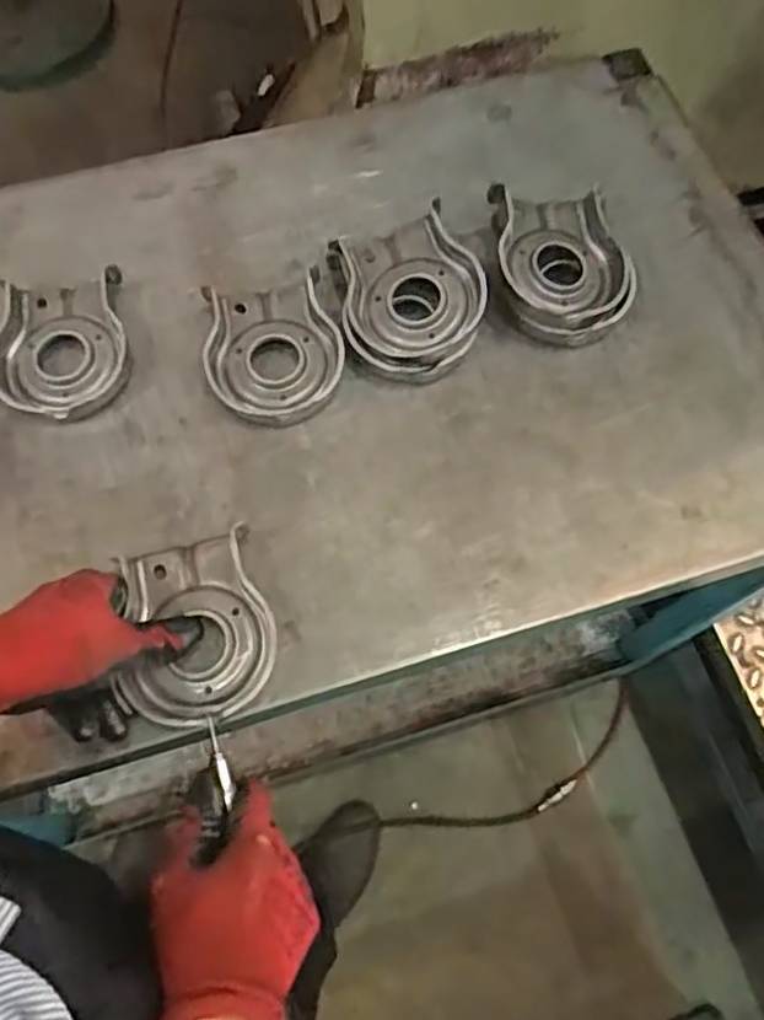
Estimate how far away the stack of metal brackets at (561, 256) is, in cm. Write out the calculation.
Edges: (562, 201), (561, 346)
Physical size ~ 11.7 cm
Size in pixels = sqrt((562 - 561)**2 + (346 - 201)**2) = 145 px
Focal length ~ 740 px
Depth = focal length * physical size / size in pixels = 740 * 11.7 / 145 = 59.7 cm
